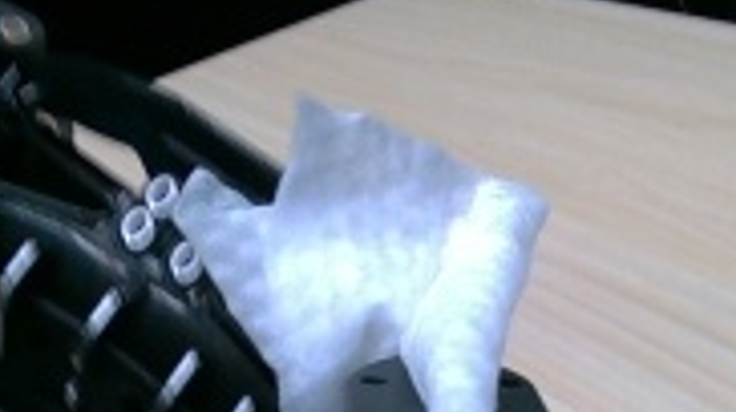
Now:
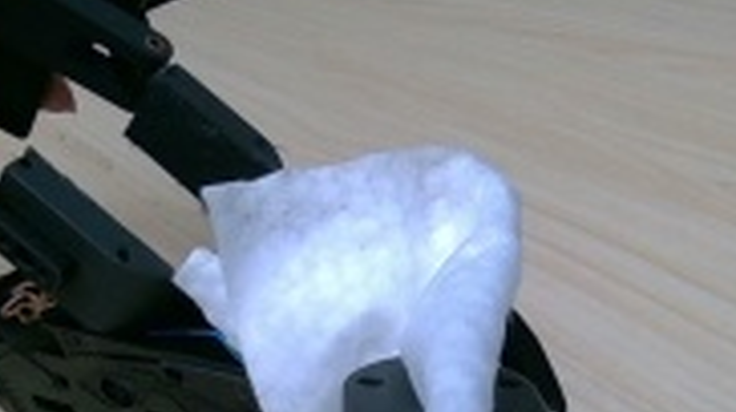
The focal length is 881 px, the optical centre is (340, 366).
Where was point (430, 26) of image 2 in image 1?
[495, 90]
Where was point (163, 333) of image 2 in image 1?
moved
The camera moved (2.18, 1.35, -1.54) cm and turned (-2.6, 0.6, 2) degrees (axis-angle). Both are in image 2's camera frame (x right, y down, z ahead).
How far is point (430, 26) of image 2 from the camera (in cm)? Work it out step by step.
Match in image 1: (495, 90)
Lens distortion: small
Corrected for the turn = (495, 90) rotated by (2.6, -0.6, -2) degrees = (477, 41)
Parallax in x = 477 - 430 = 47 px
Pixels from centre = 477 - 340 = 137 px
Depth = (focal length * move right - pixels from centre * move ahead) / parallax = (881 * 2.18 - 137 * (-1.54)) / 47 = (1920.58 - (-210.98)) / 47 = 2131.56 / 47 = 45.4 cm
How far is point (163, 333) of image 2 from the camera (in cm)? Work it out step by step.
Match in image 1: it moved, so can't triangulate
Estimated depth ~ 18.1 cm
